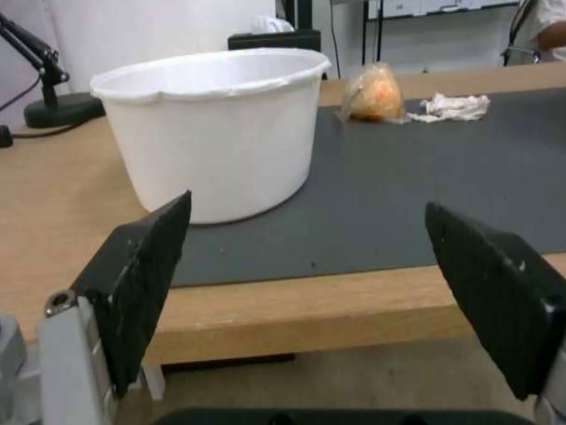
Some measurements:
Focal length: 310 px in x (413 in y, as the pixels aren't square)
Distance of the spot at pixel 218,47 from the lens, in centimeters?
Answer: 75.8 cm
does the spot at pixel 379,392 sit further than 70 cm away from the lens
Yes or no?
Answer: yes
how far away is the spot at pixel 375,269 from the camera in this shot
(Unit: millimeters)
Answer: 226 mm
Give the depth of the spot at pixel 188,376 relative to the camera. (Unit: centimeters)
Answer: 113.7 cm
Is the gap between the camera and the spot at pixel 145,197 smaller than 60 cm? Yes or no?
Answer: yes
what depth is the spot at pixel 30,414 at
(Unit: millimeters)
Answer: 70 mm
